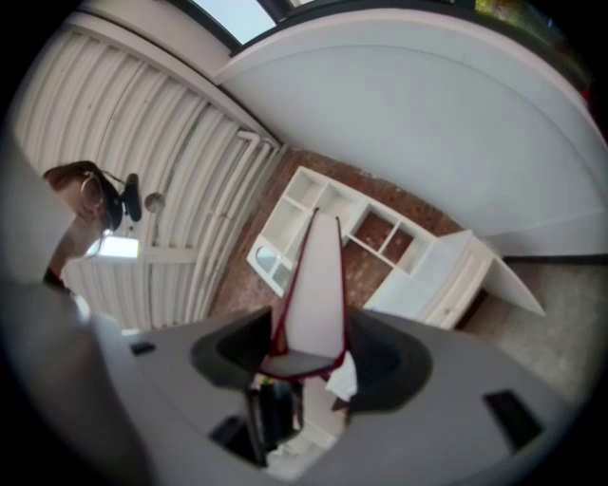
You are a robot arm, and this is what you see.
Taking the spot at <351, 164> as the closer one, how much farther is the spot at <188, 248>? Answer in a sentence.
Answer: The distance from the camera to the spot at <188, 248> minus the distance to the spot at <351, 164> comes out to 42.3 centimeters.
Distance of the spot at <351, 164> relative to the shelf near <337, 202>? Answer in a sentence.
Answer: The distance from the shelf near <337, 202> to the spot at <351, 164> is 39.1 centimeters.
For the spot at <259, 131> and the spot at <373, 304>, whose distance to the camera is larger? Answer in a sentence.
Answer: Of the pair the spot at <259, 131> and the spot at <373, 304>, the one farther out is the spot at <259, 131>.
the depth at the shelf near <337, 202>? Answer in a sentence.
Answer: The distance between the camera and the shelf near <337, 202> comes out to 112.9 centimeters.
